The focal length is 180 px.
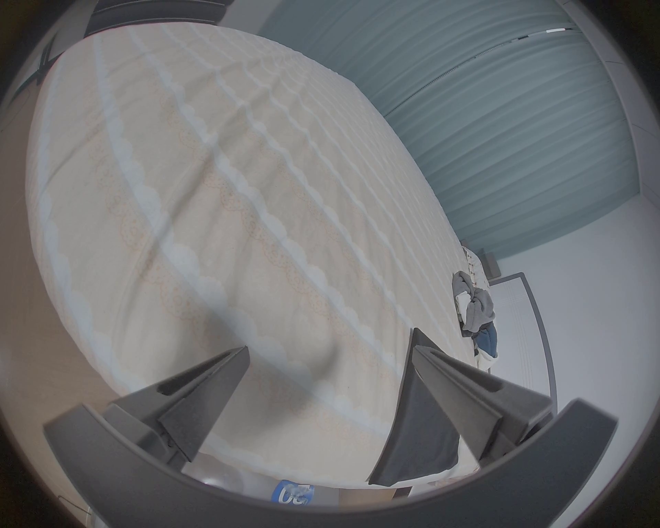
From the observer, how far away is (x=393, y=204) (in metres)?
0.363

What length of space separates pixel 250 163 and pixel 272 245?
87mm

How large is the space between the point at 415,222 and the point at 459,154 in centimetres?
125.0

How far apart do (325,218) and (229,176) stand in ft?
0.349

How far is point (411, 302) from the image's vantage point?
28.0 cm

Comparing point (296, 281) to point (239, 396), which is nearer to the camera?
point (239, 396)

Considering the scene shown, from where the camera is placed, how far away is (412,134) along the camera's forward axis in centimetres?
113.6

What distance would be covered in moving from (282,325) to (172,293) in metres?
0.076

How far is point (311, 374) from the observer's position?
0.411ft

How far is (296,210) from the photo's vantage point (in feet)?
0.559

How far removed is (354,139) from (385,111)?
1236mm

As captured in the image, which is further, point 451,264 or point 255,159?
point 451,264

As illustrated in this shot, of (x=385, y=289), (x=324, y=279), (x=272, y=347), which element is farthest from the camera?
(x=385, y=289)

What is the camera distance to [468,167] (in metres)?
1.087

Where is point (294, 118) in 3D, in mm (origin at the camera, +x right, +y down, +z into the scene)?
(-53, -222, 222)

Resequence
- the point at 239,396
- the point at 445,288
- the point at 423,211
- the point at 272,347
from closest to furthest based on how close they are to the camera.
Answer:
the point at 239,396 → the point at 272,347 → the point at 445,288 → the point at 423,211

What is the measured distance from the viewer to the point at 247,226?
130mm

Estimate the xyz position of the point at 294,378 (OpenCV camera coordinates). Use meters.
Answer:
(-0.026, 0.083, 0.115)

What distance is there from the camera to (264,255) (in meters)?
0.133

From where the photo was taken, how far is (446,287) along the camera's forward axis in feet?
1.550

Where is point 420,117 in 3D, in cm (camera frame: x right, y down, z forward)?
(69.4, -111.4, 102.2)

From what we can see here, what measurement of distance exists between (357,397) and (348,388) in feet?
0.060

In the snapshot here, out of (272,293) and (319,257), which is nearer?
(272,293)
